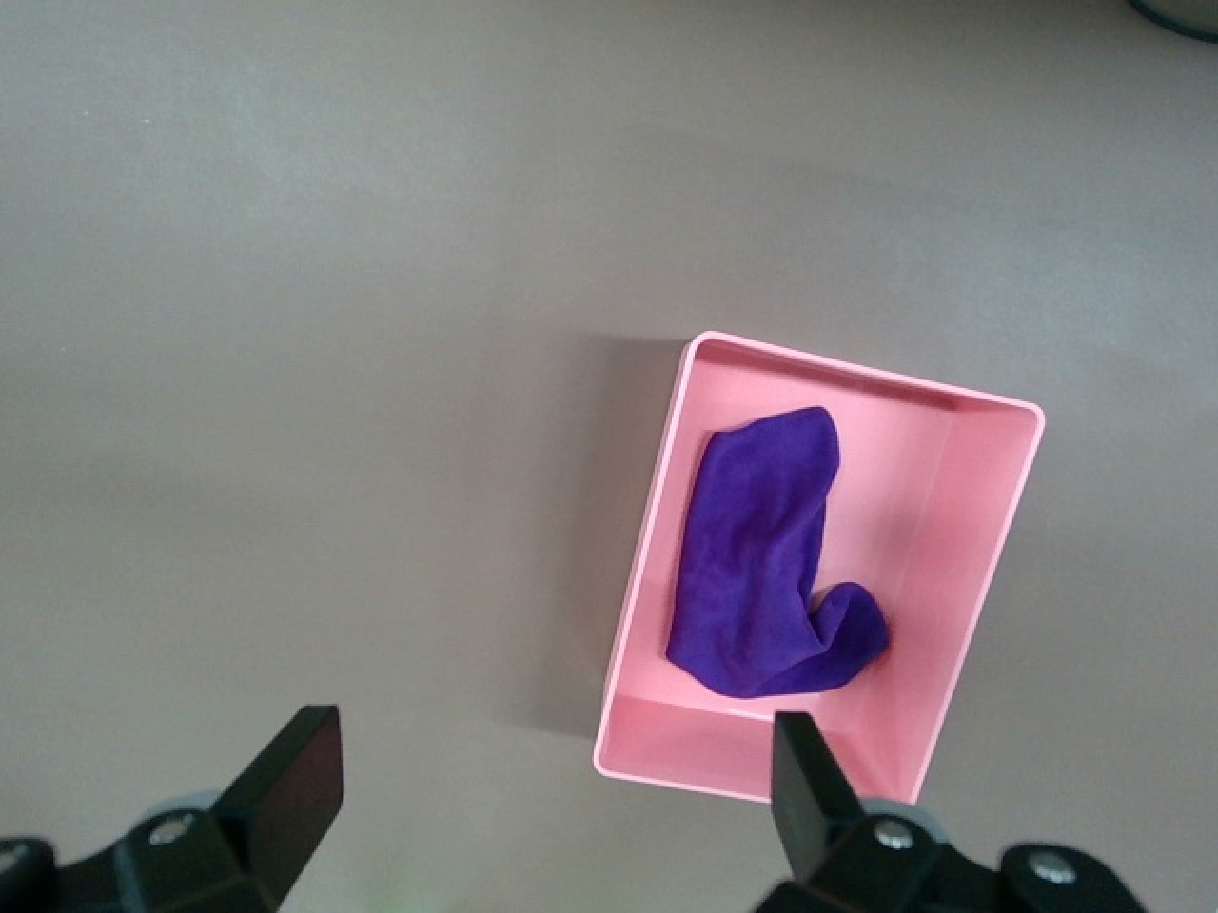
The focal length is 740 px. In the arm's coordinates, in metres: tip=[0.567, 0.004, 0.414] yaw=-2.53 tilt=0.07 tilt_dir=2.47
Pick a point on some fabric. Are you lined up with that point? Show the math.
Fabric: at (746, 636)
Where the gripper would land: (583, 439)
Error right in the image ≈ 0.126 m
Error up in the image ≈ -0.154 m
Image right, in the arm's axes = (cos(yaw), sin(yaw)) = (cos(-2.53), sin(-2.53)) = (-0.819, -0.574)
Image up, in the arm's axes = (-sin(yaw), cos(yaw)) = (0.574, -0.819)
Move = error right × image right + error up × image up = 0.126 × (-0.819, -0.574) + (-0.154) × (0.574, -0.819) = (-0.192, 0.054) m
Target = tip + move = (0.567, 0.004) + (-0.192, 0.054) = (0.375, 0.058) m
Length of the move = √((-0.192)² + 0.054²) = 0.199 m
Lined up (within 0.02 m)? 0.199 ≥ 0.02, so no
